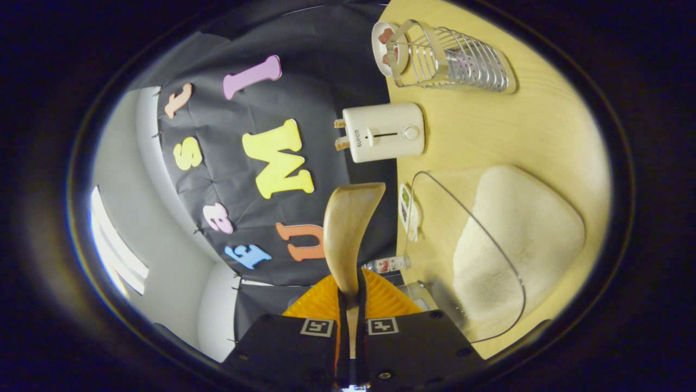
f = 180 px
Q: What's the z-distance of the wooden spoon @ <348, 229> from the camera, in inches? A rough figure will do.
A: 4 inches
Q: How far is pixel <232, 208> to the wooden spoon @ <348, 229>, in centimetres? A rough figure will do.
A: 99 centimetres
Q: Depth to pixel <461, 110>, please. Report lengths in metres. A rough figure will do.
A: 0.19 metres
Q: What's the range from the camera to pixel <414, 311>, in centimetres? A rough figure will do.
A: 7 centimetres
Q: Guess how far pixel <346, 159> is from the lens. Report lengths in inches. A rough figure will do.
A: 26 inches
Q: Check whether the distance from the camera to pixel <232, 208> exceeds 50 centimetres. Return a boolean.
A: True
